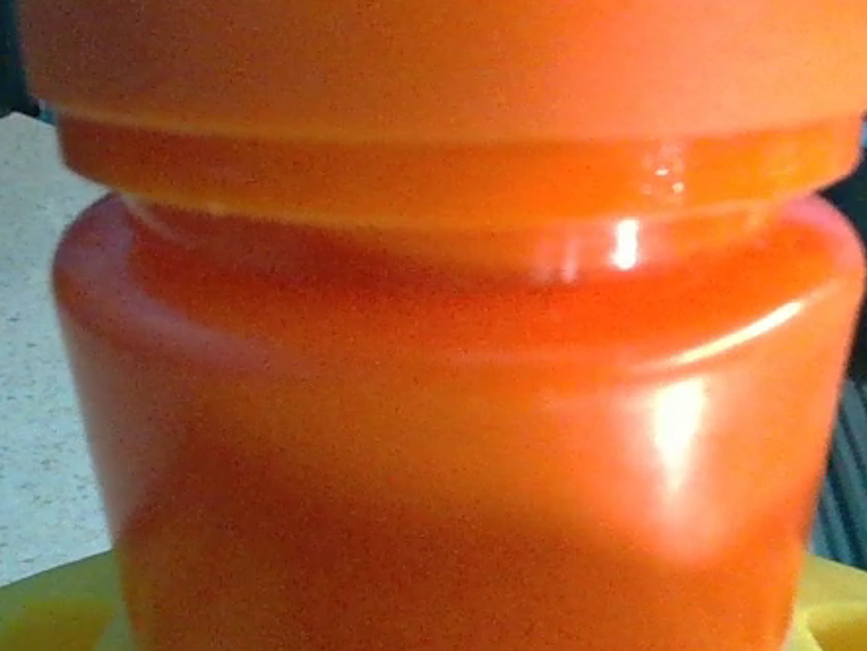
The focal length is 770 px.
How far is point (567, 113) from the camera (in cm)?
4.0
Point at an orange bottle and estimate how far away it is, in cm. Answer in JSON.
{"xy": [461, 297], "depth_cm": 4.4}
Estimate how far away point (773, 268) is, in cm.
4.9
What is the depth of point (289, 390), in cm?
4.3
